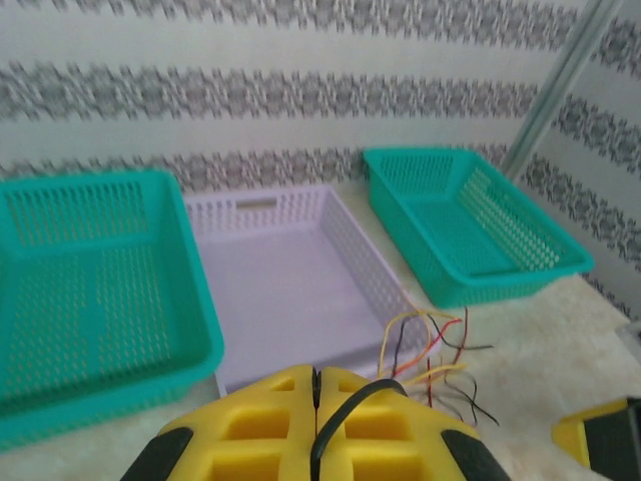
Query: Of the spot at 630,140 and the spot at 292,344, which sits deeper in the scene?
Result: That would be the spot at 630,140.
Query: At what distance from the camera does the spot at 602,154 appear? In millimetres, please.
Result: 734 millimeters from the camera.
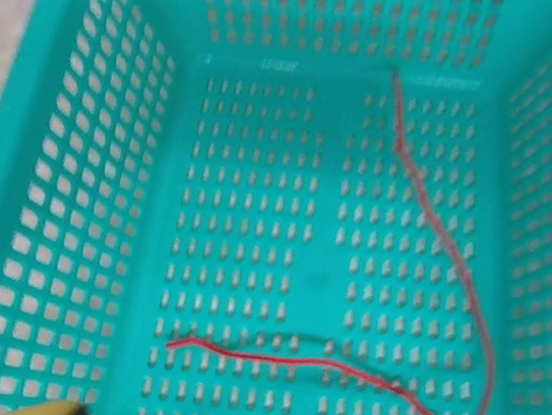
Query: Of the teal perforated plastic basket at 70,176 and the spot at 349,298, which sits deeper in the scene?
Result: That would be the spot at 349,298.
Query: At what distance from the camera does the spot at 166,224 appear? In millimetres, please.
Result: 305 millimeters from the camera.
